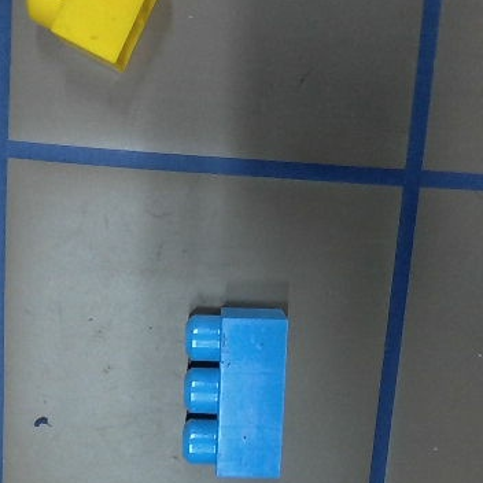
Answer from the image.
With the gripper opened to 0.1 meters, will the blue block at (x=236, y=387) fit between the fingers? yes
What's the biggest dimension of the blue block at (x=236, y=387)? 0.098 meters
Camera distance of the yellow block at (x=99, y=11)? 0.322 meters
